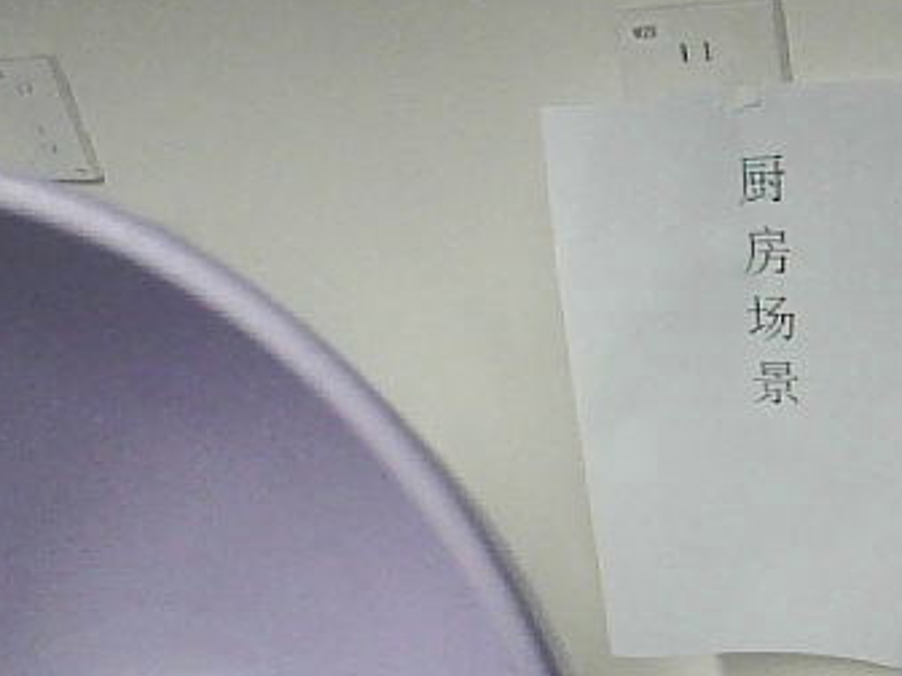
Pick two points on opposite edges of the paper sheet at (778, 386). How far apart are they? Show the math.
Real span: about 29.6 cm
Edges: (772, 88), (784, 649)
Span in pixels = sqrt((784 - 772)^2 + (649 - 88)^2) = 561 px
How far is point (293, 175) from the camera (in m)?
0.826
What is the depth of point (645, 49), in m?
0.623
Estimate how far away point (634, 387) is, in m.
0.674
